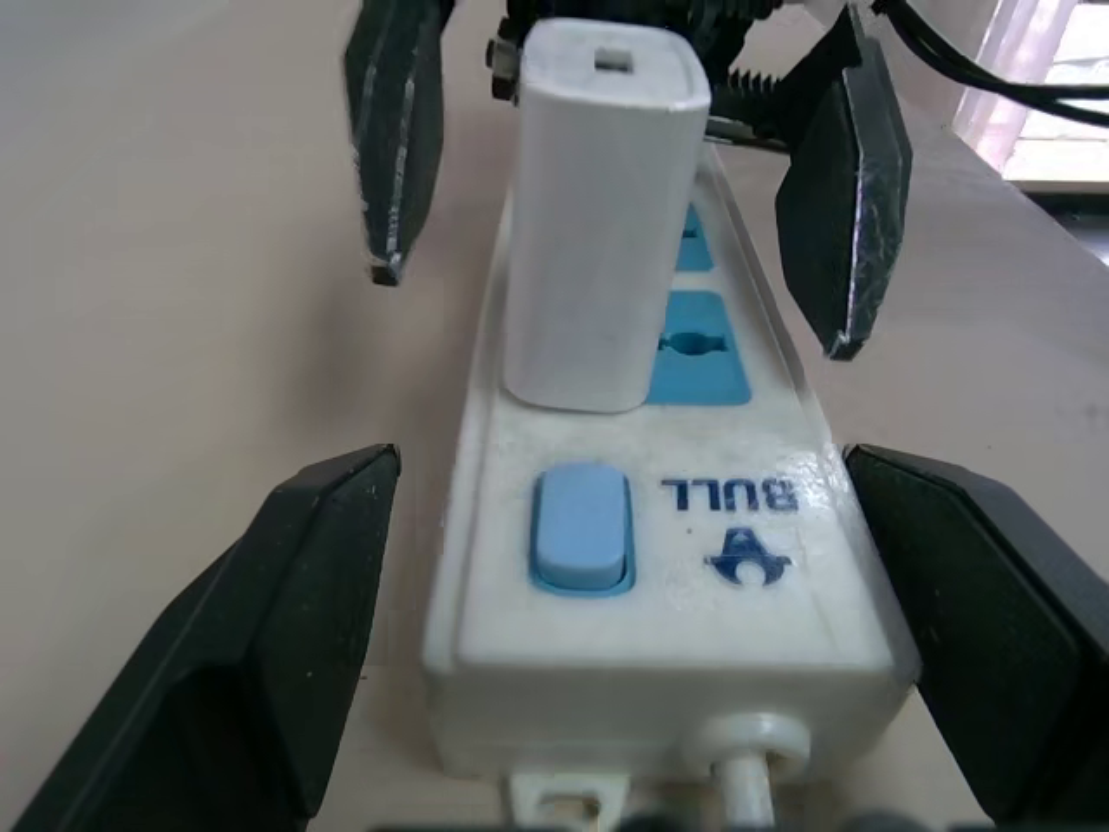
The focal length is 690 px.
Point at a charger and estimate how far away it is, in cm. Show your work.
Location: (596, 208)
Edge pixels: (513, 211), (684, 221)
Span in pixels = √((684 - 513)² + (221 - 211)²) = 171 px
True span ≈ 2.2 cm
Distance = focal length × true span / span in pixels = 690 × 2.2 / 171 = 8.9 cm
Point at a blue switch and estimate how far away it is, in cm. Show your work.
Location: (583, 519)
Edge pixels: (531, 528), (631, 528)
Span in pixels = 631 - 531 = 100 px
True span ≈ 1.3 cm
Distance = focal length × true span / span in pixels = 690 × 1.3 / 100 = 9.0 cm
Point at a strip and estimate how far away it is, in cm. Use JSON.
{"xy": [693, 572], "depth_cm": 8.3}
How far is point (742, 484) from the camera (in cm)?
9.4
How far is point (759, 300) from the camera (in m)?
0.129
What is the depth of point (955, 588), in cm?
7.7
